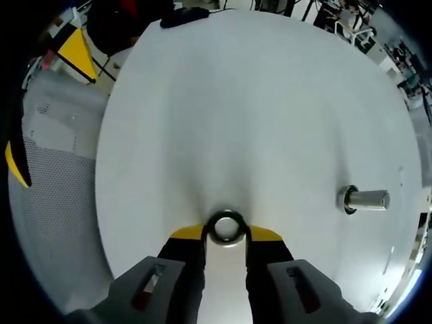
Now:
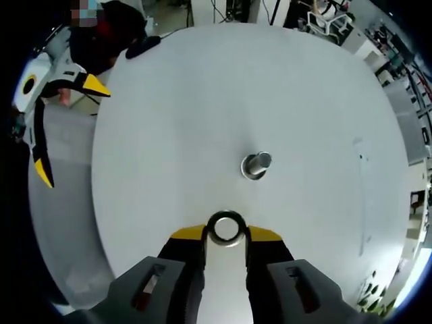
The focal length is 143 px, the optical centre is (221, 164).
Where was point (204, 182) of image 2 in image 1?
[296, 219]
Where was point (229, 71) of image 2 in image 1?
[310, 67]
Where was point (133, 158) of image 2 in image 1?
[172, 169]
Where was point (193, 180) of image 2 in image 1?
[283, 217]
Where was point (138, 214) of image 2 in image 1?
hidden
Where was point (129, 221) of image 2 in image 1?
hidden
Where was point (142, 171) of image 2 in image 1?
[190, 194]
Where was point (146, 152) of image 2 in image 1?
[199, 161]
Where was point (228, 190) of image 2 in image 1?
[321, 228]
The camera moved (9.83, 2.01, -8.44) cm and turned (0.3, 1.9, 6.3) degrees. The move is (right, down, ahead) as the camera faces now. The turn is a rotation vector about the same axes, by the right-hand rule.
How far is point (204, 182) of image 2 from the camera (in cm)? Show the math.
Match in image 1: (296, 219)
Lens distortion: too large to triangulate
Depth ≈ 20.3 cm
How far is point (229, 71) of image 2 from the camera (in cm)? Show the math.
Match in image 1: (310, 67)
Lens distortion: too large to triangulate
Depth ≈ 23.8 cm
